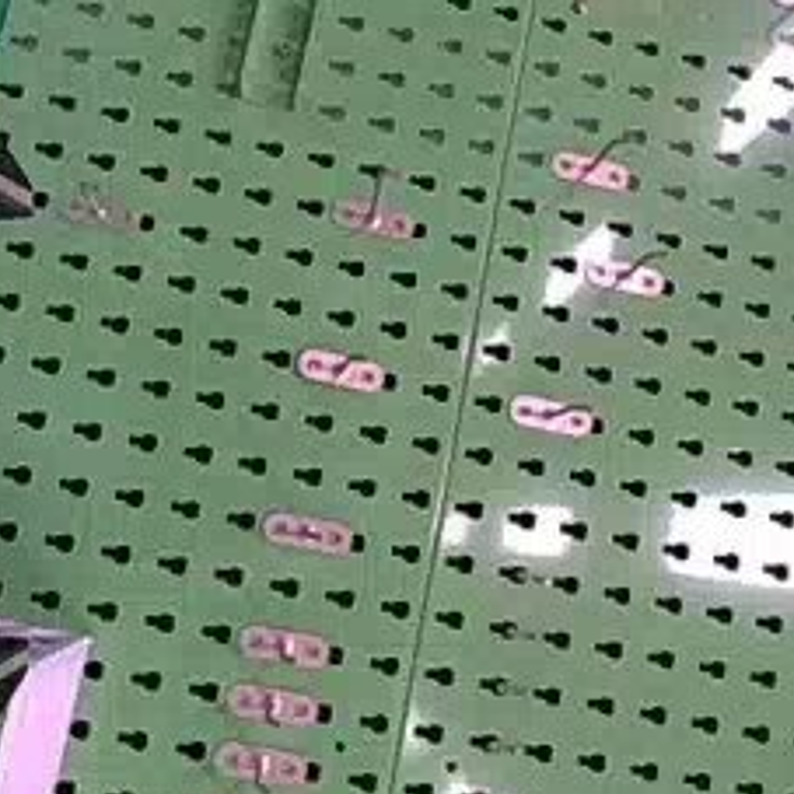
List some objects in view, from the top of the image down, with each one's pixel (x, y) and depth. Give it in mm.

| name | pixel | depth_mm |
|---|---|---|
| pink pegboard hook | [571, 166] | 744 |
| pink pegboard hook | [358, 215] | 717 |
| pink pegboard hook | [638, 278] | 733 |
| pink pegboard hook | [327, 369] | 694 |
| pink pegboard hook | [547, 414] | 708 |
| pink pegboard hook | [281, 526] | 677 |
| pink pegboard hook | [257, 641] | 661 |
| pink pegboard hook | [278, 708] | 653 |
| pink pegboard hook | [243, 760] | 647 |

